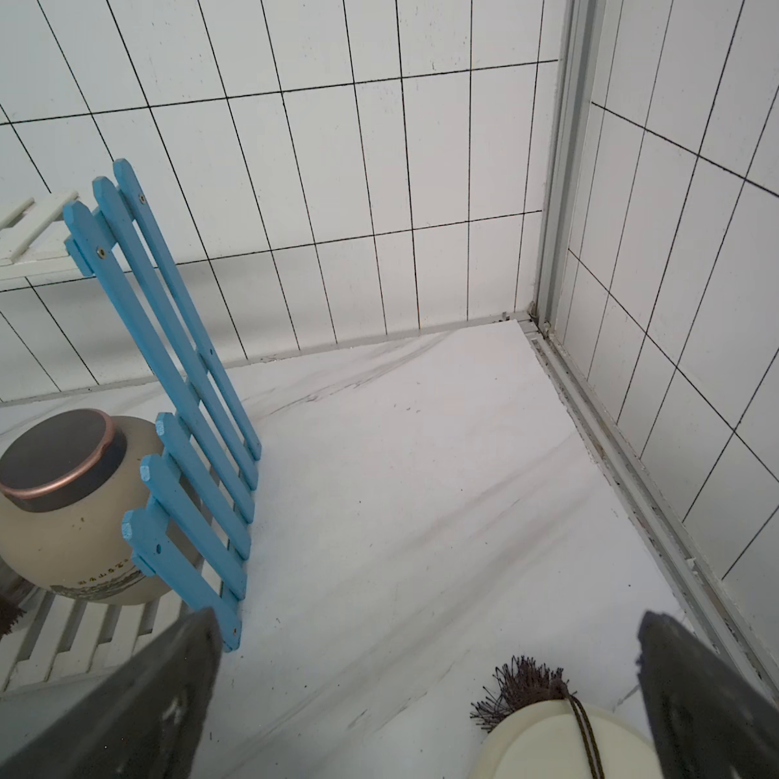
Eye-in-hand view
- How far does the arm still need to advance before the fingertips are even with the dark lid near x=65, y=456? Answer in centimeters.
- Estimated 17.6 centimetres.
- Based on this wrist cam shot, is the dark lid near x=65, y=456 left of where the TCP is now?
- Yep
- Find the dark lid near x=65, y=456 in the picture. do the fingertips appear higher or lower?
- The fingertips are lower in the picture.
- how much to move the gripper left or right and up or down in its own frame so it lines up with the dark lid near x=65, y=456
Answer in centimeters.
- You'd move 24.2 centimetres left and 7.8 centimetres down.
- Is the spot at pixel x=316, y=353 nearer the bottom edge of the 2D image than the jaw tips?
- Nope.
